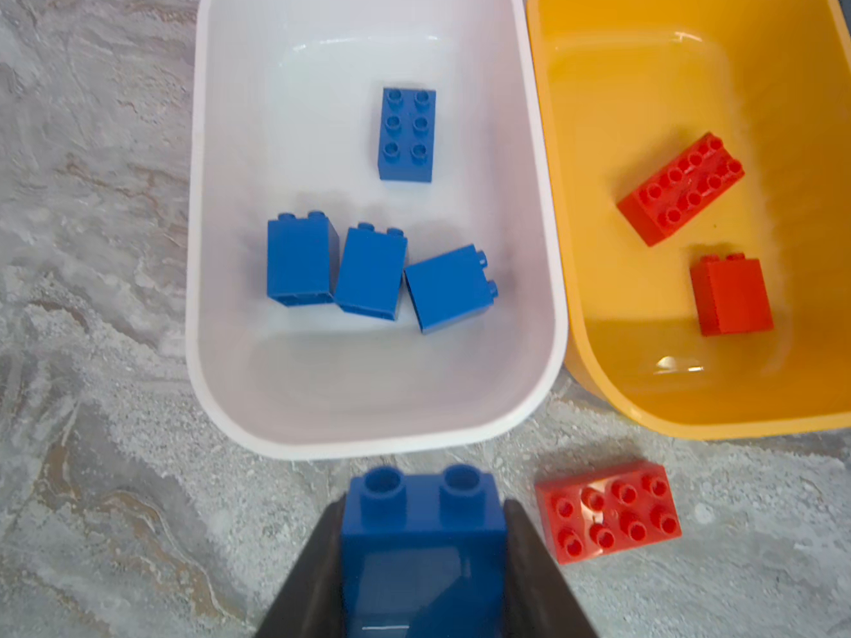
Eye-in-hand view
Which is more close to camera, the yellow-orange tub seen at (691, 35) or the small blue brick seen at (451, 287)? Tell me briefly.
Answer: That's the small blue brick.
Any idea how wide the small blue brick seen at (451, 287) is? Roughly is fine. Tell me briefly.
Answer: 0.04 metres
